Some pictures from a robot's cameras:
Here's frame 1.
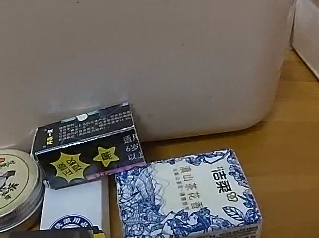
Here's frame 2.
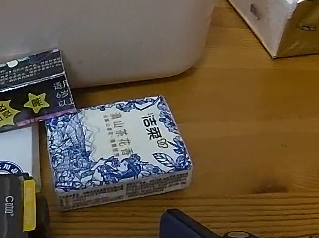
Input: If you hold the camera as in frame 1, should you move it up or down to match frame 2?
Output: down
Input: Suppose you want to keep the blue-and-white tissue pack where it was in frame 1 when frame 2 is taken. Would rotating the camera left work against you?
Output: no
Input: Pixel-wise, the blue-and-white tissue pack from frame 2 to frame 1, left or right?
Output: right
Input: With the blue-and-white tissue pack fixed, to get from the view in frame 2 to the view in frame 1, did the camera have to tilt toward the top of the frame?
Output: yes
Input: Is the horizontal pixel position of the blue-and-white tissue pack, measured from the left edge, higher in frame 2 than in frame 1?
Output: no
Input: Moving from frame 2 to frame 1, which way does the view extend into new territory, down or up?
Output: up
